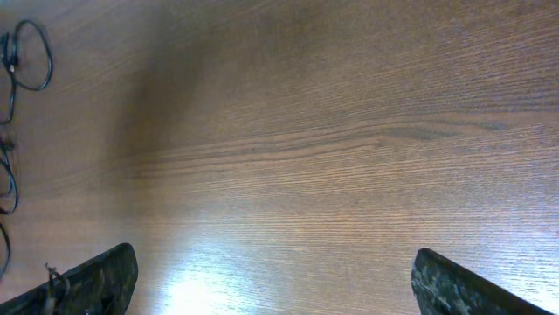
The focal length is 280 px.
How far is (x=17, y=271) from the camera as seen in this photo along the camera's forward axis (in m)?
0.632

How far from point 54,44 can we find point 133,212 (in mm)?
354

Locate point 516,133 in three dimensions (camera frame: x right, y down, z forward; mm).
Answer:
(196, -19, 230)

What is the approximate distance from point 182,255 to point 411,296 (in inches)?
11.62

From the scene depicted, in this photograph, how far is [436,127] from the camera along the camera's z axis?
25.5cm

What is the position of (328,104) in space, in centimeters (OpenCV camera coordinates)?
(5.4, -5.5, 29.7)

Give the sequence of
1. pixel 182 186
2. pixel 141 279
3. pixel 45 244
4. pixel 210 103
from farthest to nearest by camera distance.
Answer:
pixel 45 244, pixel 141 279, pixel 182 186, pixel 210 103

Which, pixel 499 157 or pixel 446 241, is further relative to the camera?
pixel 446 241

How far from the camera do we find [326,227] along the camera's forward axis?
0.307m

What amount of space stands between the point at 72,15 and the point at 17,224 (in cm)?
46.8

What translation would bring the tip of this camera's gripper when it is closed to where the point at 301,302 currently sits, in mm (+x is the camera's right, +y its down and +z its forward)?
(29, 132, 230)

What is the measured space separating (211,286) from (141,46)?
358 millimetres

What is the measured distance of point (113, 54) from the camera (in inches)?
17.52

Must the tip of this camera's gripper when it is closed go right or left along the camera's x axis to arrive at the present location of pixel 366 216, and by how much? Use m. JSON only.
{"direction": "right", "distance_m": 0.091}

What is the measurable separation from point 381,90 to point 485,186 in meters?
0.123

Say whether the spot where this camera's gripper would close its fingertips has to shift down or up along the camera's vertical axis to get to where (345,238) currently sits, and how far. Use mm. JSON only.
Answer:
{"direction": "down", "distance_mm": 51}

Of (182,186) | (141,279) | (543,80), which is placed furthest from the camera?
(141,279)

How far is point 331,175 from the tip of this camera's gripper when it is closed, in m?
0.215

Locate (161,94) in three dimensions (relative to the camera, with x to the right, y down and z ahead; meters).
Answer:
(-0.165, -0.090, 0.404)

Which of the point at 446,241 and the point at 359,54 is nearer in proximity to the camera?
the point at 446,241

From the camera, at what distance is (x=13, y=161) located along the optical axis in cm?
61.2

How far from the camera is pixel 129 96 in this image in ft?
1.423

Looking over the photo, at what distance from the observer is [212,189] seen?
0.372m

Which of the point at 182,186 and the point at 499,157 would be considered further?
the point at 182,186

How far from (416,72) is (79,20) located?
1.765 ft

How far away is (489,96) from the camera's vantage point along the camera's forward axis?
0.236m

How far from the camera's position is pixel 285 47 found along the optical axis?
31.6cm
